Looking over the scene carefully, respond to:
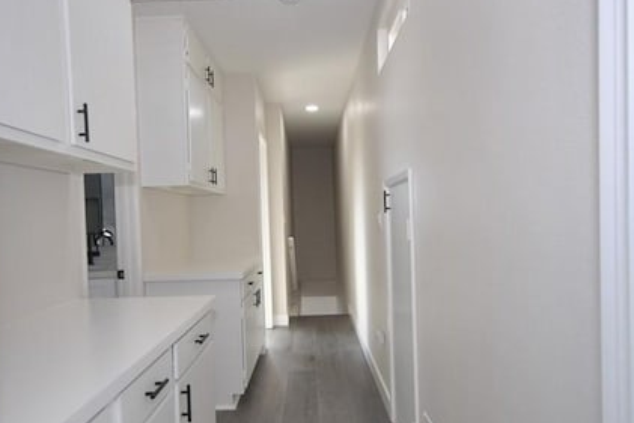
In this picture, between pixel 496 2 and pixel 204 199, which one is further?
pixel 204 199

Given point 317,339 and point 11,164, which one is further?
point 317,339

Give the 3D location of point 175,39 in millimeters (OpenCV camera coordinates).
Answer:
(-896, -1079, 3244)

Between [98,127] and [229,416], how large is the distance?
2.24 m

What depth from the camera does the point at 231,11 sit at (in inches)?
132

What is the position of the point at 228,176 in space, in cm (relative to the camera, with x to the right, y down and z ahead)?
(-84, -32, 478)

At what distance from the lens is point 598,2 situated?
0.82 m

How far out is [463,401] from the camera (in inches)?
64.3

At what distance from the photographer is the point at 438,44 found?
5.98 feet

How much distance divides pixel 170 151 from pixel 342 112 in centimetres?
370

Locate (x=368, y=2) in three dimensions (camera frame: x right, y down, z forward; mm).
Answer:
(317, -1310, 3284)

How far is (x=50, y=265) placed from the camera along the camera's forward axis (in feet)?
6.51

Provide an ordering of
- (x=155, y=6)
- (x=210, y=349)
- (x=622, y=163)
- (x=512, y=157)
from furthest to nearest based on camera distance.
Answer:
(x=155, y=6), (x=210, y=349), (x=512, y=157), (x=622, y=163)

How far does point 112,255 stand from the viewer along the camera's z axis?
2971 mm

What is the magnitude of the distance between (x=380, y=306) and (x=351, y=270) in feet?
7.92

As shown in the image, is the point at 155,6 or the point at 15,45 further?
the point at 155,6

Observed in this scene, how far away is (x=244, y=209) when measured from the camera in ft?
15.5

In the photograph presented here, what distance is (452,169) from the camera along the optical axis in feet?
5.63

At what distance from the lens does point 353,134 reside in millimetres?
5267

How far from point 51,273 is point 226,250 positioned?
2.70m

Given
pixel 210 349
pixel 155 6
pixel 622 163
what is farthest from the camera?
pixel 155 6

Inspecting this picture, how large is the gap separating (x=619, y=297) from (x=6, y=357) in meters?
1.43

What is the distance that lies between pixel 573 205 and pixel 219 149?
3730 mm
